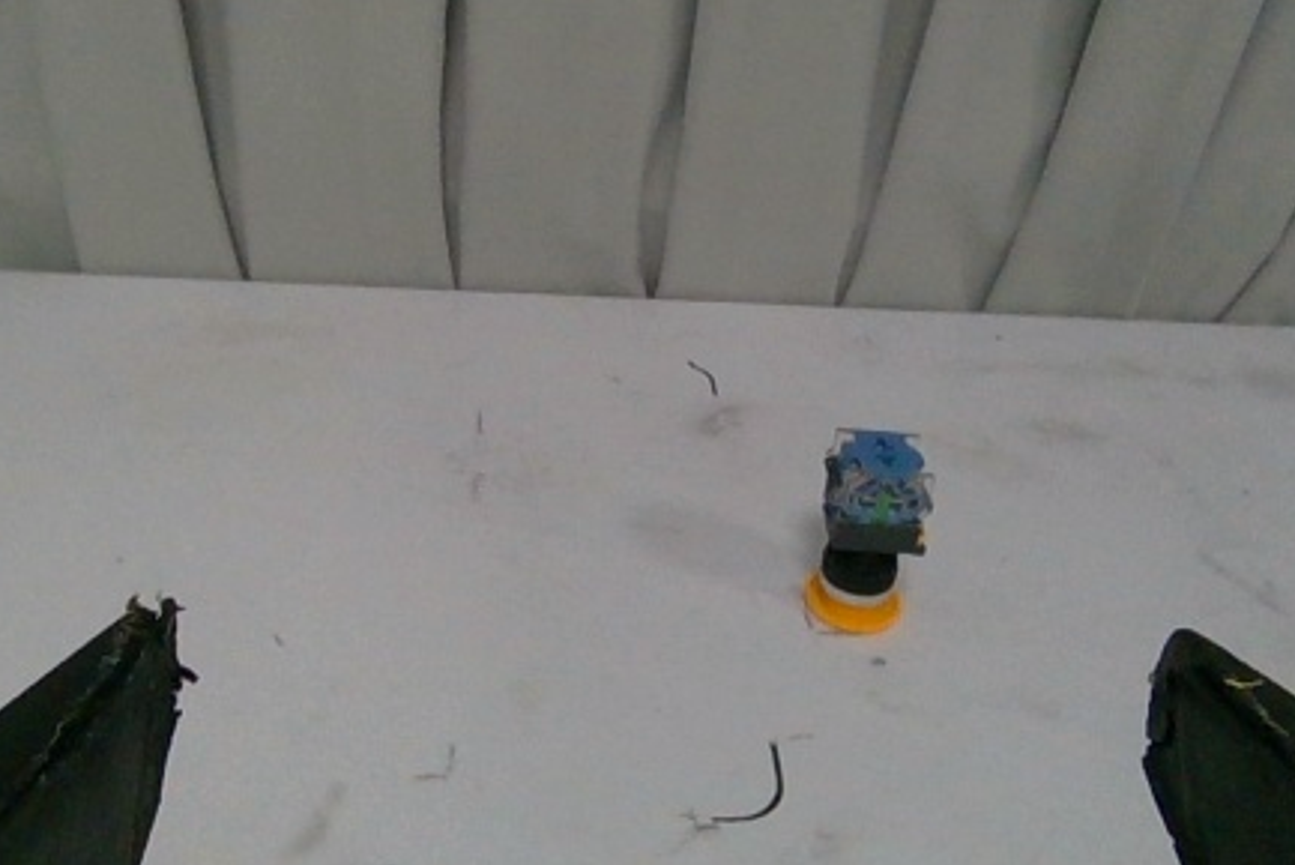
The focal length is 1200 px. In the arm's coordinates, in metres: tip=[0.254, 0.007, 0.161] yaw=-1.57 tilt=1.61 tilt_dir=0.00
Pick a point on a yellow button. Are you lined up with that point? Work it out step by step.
Yellow button: pixel (871, 525)
Spot straight below the gripper: below the picture
Offset right in the picture ≈ 0.121 m
Offset up in the picture ≈ 0.285 m
Picture right, in the arm's axes = (cos(yaw), sin(yaw)) = (cos(-1.57), sin(-1.57)) = (0.001, -1.000)
Picture up, in the arm's axes = (-sin(yaw), cos(yaw)) = (1.000, 0.001)
Move = offset right × picture right + offset up × picture up = 0.121 × (0.001, -1.000) + 0.285 × (1.000, 0.001) = (0.285, -0.121) m
Goal = tip + move = (0.254, 0.007) + (0.285, -0.121) = (0.539, -0.114) m
Distance to move = √(0.285² + (-0.121)²) = 0.310 m
Lined up (within 0.02 m)? 0.310 ≥ 0.02, so no
